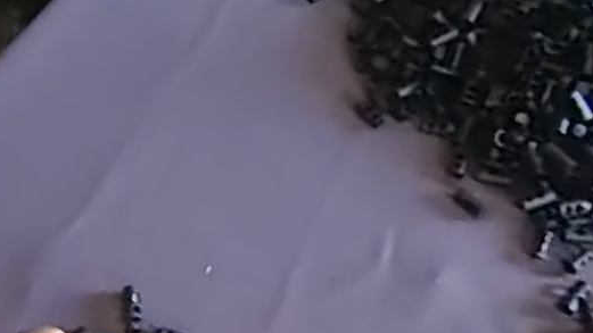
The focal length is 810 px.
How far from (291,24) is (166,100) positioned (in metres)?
0.10

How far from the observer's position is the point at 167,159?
0.48 m

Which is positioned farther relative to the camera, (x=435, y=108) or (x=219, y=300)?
(x=435, y=108)

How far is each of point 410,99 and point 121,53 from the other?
18.7cm

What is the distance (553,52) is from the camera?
1.553 ft

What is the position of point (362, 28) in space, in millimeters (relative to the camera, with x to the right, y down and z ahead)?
(43, -90, 534)

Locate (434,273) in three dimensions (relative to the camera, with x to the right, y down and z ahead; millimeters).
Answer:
(71, 55, 443)

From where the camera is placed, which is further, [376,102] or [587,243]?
[376,102]

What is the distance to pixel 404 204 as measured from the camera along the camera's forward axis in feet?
1.52

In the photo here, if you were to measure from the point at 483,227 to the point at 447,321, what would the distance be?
5.9cm

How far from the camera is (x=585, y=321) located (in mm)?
426

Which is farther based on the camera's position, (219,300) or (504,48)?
(504,48)

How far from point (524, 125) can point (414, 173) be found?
6.6 centimetres

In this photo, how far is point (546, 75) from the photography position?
47.4 cm

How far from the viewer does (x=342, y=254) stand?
0.45m

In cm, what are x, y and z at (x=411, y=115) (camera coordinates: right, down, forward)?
(6.8, -3.1, 49.4)

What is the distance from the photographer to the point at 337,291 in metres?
0.44

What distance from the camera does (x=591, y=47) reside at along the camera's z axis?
469 millimetres

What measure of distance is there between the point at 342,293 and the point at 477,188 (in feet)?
0.33

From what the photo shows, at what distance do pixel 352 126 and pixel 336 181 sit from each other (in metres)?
0.04

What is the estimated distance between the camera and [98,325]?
0.42 meters

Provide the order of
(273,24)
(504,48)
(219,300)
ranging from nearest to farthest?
(219,300) < (504,48) < (273,24)

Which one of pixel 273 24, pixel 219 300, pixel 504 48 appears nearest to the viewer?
pixel 219 300
